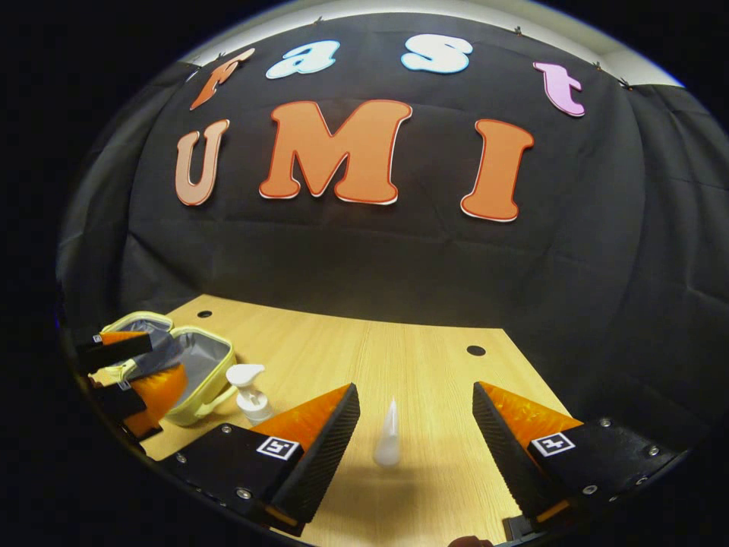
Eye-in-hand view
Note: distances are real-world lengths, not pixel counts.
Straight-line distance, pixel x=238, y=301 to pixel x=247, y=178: 447 mm.
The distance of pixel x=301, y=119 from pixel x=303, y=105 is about 48 mm.
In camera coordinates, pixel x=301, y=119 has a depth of 488 mm.
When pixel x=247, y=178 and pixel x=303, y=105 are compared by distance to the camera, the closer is pixel x=303, y=105.
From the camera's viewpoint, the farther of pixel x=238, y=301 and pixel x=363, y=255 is pixel x=238, y=301.
